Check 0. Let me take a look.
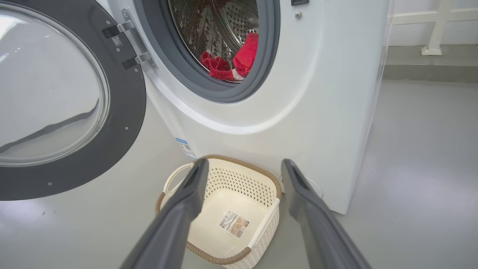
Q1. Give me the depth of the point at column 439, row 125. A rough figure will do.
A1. I'd say 568 millimetres.

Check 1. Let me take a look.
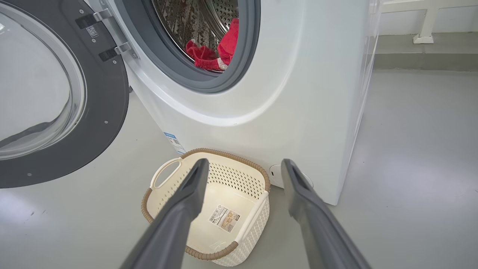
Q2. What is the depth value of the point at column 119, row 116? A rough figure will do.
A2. About 478 millimetres.

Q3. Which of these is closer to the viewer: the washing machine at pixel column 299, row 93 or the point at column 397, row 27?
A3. The washing machine at pixel column 299, row 93 is in front.

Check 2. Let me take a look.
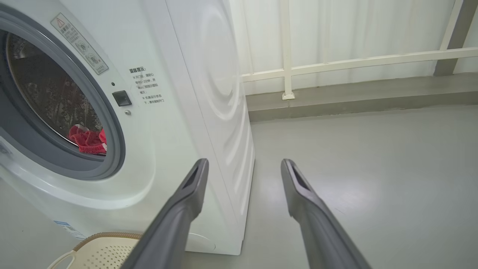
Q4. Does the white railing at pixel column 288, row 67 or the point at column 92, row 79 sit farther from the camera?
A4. The white railing at pixel column 288, row 67 is further.

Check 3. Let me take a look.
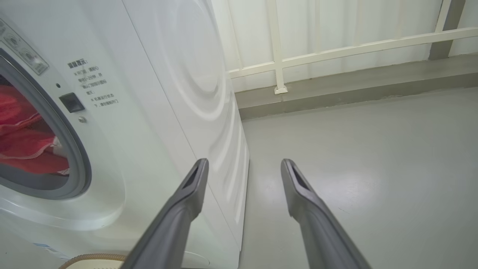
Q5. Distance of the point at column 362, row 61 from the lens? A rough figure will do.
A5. Somewhere near 993 millimetres.

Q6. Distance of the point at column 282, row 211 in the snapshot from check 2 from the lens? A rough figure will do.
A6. It's about 574 millimetres away.

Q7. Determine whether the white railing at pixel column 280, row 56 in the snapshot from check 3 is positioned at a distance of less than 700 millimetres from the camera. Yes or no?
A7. No

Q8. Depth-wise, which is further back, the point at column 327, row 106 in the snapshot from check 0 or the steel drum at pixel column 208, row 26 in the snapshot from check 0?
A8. That would be the steel drum at pixel column 208, row 26 in the snapshot from check 0.

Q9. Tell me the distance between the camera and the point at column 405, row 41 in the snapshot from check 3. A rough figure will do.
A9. Estimated at 833 millimetres.

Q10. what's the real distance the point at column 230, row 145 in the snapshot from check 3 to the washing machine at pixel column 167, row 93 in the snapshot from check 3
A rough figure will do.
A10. It comes to 285 millimetres.

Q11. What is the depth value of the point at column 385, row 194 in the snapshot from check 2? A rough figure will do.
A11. Around 550 millimetres.

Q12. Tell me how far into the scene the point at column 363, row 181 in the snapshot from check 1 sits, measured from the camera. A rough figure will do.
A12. 471 millimetres.

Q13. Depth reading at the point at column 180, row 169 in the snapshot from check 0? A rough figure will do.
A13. Depth: 506 millimetres.

